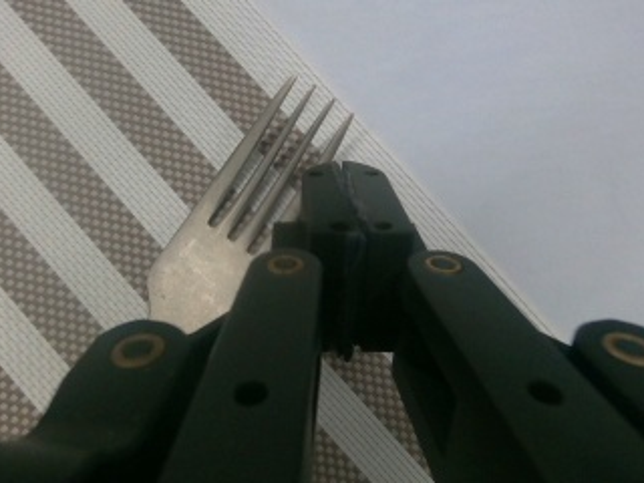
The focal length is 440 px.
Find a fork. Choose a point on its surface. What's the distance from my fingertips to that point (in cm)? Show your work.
Where the fingertips would meet: pixel (329, 222), depth ≈ 10.8 cm
Fork: pixel (202, 264), depth ≈ 10.6 cm
Ahead = object depth − fingertip depth = 10.6 − 10.8 = -0.2 cm
Right of the fingertips ≈ -3.1 cm
Down from the fingertips ≈ 1.0 cm
Distance = √(ahead² + right² + down²) = √((-0.2)² + (-3.1)² + 1.0²) = 3.3 cm
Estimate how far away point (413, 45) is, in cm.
11.8
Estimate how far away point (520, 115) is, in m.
0.117
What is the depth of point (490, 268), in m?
0.111
